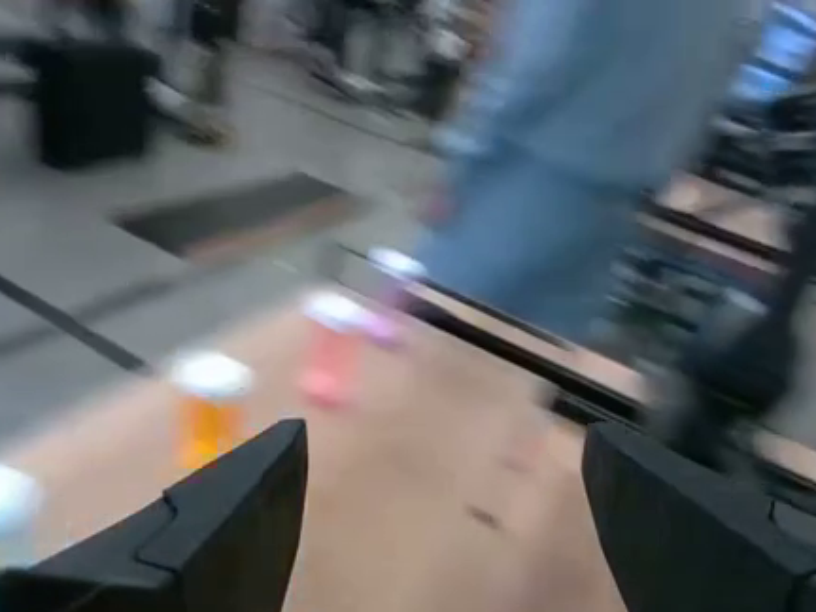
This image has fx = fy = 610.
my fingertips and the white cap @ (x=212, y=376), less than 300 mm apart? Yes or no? yes
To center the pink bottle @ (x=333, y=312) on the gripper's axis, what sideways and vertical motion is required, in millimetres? 50 mm to the left, 46 mm down
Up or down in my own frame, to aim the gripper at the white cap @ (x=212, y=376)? down
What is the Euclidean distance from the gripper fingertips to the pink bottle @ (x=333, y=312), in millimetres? roughly 245 mm
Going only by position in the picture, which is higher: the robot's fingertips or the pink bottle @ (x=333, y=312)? the pink bottle @ (x=333, y=312)
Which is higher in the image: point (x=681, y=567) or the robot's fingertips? the robot's fingertips
